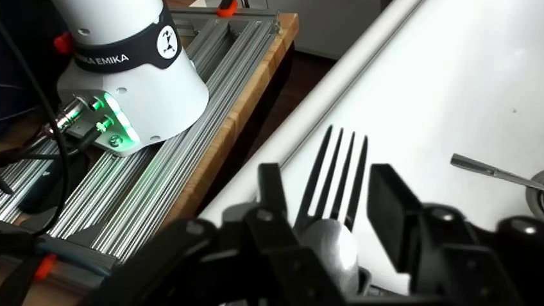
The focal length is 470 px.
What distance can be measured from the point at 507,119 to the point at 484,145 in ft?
0.20

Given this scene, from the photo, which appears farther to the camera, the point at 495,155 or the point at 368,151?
the point at 495,155

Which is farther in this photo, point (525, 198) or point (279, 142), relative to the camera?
point (525, 198)

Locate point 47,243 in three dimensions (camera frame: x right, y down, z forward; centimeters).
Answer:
(-23.4, 9.5, 48.0)

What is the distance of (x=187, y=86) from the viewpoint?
581 mm

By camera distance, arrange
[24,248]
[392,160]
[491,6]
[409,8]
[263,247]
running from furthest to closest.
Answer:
[491,6]
[409,8]
[392,160]
[24,248]
[263,247]

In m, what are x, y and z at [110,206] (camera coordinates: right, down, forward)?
(-0.188, 0.062, 0.540)

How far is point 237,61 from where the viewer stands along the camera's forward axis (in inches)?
27.14

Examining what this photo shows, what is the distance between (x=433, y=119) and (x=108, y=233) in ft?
1.42

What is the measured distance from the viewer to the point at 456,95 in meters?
0.68

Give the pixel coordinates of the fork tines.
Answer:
[328,185]

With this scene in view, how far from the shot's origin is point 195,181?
1.920ft

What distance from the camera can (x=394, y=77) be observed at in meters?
0.52

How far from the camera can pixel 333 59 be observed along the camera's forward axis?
82.38 inches

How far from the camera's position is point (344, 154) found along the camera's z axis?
0.46 metres

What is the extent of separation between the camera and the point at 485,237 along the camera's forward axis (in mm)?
129

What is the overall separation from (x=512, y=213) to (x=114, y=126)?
1.641 feet

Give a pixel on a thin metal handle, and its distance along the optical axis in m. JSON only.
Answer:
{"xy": [493, 170], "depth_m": 0.638}

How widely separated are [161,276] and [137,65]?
1.491 feet
